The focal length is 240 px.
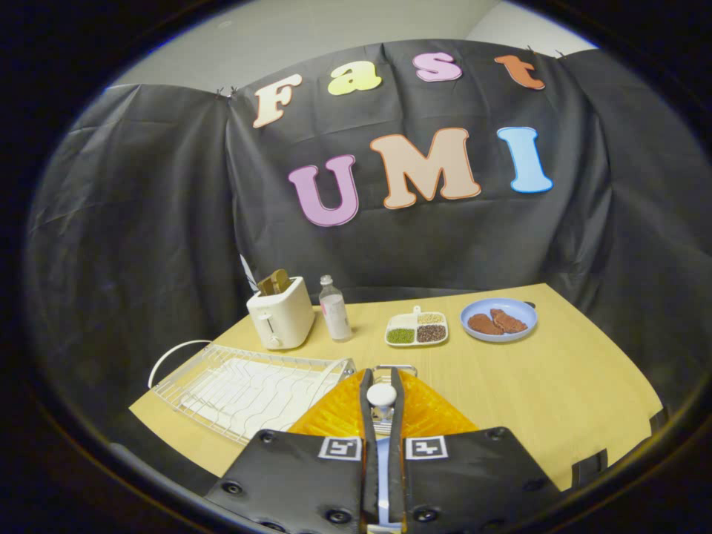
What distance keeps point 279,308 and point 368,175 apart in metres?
0.64

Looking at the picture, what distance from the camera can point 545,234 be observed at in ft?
2.16

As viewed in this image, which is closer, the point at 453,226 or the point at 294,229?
the point at 453,226

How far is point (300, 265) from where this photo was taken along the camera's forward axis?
1080 millimetres

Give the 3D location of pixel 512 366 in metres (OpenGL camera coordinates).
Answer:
(0.301, -0.223, -0.362)

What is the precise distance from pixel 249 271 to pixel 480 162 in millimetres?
1165

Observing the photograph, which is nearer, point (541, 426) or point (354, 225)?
point (541, 426)

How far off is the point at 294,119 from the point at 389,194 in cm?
64.5

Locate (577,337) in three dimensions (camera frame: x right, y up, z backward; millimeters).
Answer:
(490, -177, -350)

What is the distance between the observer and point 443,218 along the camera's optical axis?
0.81m

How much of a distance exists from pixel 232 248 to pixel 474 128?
1.21 meters

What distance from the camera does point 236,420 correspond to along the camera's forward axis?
0.34 m

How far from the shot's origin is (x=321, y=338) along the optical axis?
0.66 metres

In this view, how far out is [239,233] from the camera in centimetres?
112.5

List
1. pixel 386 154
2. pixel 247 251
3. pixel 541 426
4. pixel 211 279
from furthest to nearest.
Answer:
pixel 247 251 → pixel 211 279 → pixel 386 154 → pixel 541 426

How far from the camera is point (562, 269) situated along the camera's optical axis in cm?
66.2

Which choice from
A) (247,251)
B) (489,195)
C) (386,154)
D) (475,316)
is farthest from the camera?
(247,251)

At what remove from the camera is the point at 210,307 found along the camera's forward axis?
90.8cm

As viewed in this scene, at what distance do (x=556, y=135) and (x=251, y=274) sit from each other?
61.31 inches

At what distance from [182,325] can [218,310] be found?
0.21m

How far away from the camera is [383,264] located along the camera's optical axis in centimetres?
94.4

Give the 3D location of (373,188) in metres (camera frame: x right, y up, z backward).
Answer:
(0.060, 0.340, -0.876)

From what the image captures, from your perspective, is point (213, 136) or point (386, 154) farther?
point (213, 136)
